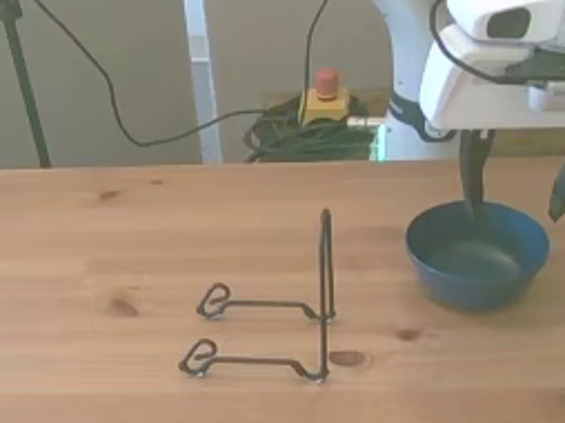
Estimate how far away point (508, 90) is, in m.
0.673
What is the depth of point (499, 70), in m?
0.664
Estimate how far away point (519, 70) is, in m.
0.667
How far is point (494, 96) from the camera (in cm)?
67.4
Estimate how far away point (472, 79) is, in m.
0.664
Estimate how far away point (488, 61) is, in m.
0.650
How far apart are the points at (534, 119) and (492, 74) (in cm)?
5.6
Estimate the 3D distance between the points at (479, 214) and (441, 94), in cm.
13.2
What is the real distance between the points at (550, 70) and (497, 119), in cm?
5.4
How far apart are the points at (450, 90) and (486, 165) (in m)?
0.088
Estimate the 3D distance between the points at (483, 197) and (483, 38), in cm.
15.6
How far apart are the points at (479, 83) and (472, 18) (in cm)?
5.8
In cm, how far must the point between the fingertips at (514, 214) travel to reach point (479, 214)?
4.1
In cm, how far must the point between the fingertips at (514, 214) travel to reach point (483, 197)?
4.8
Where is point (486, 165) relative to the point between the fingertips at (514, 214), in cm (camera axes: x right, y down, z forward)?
-3.6, -4.0, -4.9
